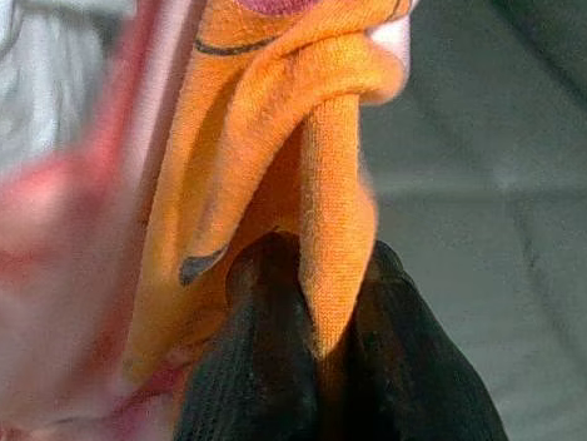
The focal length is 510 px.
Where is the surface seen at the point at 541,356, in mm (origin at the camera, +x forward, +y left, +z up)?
(443, -214, -118)

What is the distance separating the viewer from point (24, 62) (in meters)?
0.556

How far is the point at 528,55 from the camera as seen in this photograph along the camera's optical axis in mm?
843

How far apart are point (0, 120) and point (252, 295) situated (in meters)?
0.620

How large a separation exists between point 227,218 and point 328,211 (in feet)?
0.064

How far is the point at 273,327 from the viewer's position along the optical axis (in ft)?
0.204

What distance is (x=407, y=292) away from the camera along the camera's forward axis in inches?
2.69

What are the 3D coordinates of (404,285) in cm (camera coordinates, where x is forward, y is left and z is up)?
(7.0, -1.5, -0.9)

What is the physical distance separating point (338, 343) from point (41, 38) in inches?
24.07

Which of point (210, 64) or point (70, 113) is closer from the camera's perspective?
point (210, 64)

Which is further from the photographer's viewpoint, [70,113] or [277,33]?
[70,113]

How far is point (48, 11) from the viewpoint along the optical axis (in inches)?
21.41

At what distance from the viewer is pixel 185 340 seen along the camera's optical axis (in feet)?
0.352

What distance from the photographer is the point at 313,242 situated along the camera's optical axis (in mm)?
68

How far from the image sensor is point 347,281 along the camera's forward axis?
0.067m

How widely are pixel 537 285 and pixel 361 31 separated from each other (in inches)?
19.53

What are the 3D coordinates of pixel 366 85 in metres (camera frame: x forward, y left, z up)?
(0.067, -0.009, 0.017)

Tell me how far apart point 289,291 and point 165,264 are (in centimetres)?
3.5

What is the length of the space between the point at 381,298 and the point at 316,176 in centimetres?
1.8

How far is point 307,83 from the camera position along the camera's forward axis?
66 mm

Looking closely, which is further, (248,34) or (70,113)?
(70,113)
